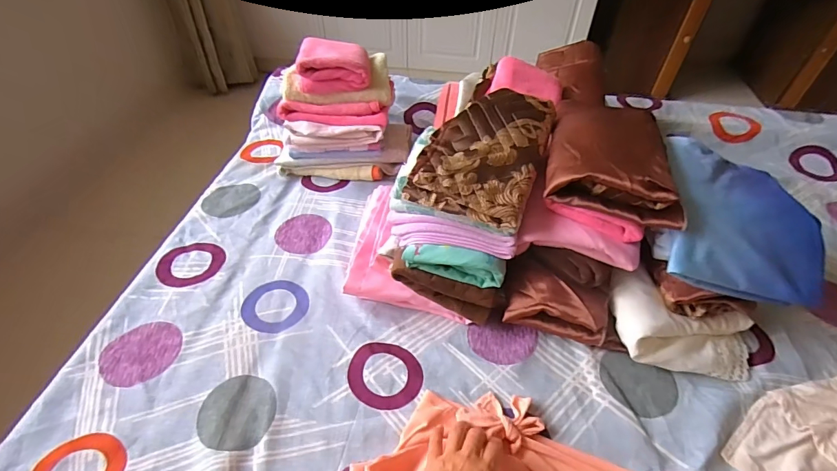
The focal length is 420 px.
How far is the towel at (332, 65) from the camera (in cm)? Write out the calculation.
Edge pixels: (294, 64), (370, 64)
Actual size ≈ 13.5 cm
Size in pixels = 370 - 294 = 76 px
Depth = focal length · actual size / size in pixels = 420 · 13.5 / 76 = 74.6 cm
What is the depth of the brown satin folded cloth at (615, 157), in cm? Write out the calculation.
Edge pixels: (543, 193), (678, 193)
Actual size ≈ 17.1 cm
Size in pixels = 678 - 543 = 135 px
Depth = focal length · actual size / size in pixels = 420 · 17.1 / 135 = 53.2 cm
